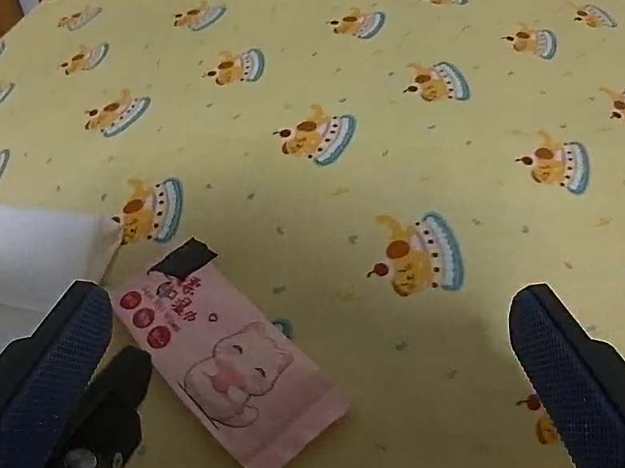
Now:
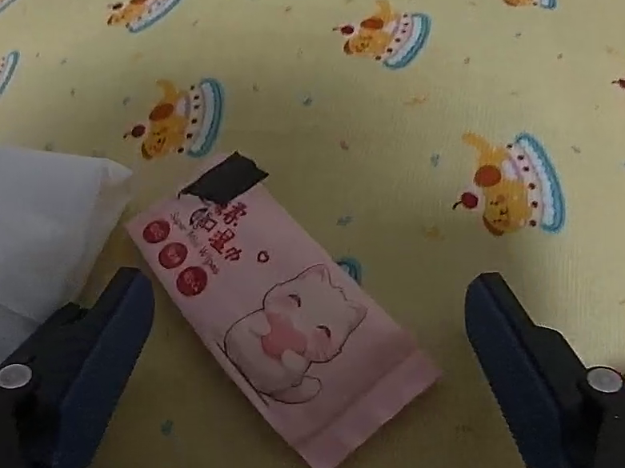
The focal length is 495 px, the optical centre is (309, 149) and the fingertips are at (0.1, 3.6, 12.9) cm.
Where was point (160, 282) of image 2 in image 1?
[133, 338]
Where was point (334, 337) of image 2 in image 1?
[268, 376]
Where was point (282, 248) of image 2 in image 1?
[227, 310]
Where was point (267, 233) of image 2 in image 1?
[216, 299]
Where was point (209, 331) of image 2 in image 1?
[172, 374]
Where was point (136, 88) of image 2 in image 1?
[111, 186]
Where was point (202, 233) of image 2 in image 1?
[166, 300]
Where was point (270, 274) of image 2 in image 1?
[218, 330]
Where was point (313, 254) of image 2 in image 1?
[251, 315]
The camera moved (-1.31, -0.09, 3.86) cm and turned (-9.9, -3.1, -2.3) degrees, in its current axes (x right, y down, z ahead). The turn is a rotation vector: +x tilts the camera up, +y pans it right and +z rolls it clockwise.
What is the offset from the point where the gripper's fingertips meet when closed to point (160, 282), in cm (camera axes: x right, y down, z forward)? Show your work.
Same point in image 1: (133, 338)
Lens distortion: too large to triangulate
Depth: about 12.6 cm
Right of the camera: about -4.0 cm
Down from the camera: about 3.6 cm
From the fingertips = (right, down, depth) - fingertips = (-4.0, 3.6, 12.6) - (0.1, 3.6, 12.9) = (-4.1, 0.0, -0.3) cm
Between the fingers? maybe
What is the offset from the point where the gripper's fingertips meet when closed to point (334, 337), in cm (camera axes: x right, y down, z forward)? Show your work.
Same point in image 1: (268, 376)
Lens distortion: too large to triangulate
Depth: about 11.2 cm
Right of the camera: about 0.6 cm
Down from the camera: about 4.5 cm
From the fingertips = (right, down, depth) - fingertips = (0.6, 4.5, 11.2) - (0.1, 3.6, 12.9) = (0.5, 0.9, -1.7) cm
Between the fingers? yes
